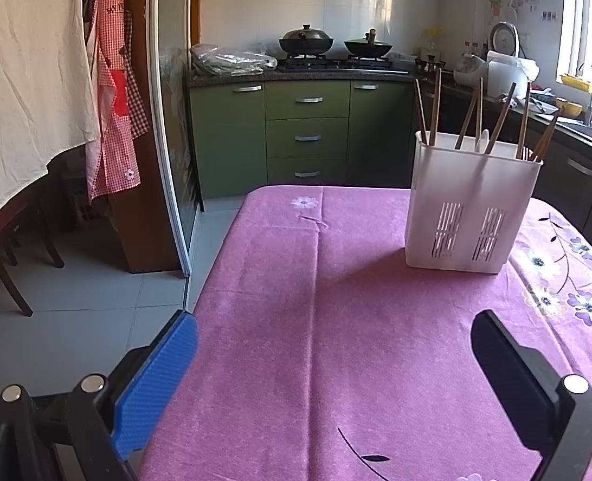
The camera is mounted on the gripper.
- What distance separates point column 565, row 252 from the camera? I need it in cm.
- approximately 39.7 cm
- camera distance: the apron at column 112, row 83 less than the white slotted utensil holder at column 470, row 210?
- no
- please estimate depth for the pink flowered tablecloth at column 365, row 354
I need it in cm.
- approximately 29.5 cm
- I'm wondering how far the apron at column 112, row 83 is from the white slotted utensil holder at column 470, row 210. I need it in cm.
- approximately 114.4 cm
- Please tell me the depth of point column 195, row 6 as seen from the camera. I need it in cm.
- approximately 166.4 cm
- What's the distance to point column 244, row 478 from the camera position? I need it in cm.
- approximately 20.0 cm
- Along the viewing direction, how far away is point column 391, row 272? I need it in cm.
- approximately 39.3 cm
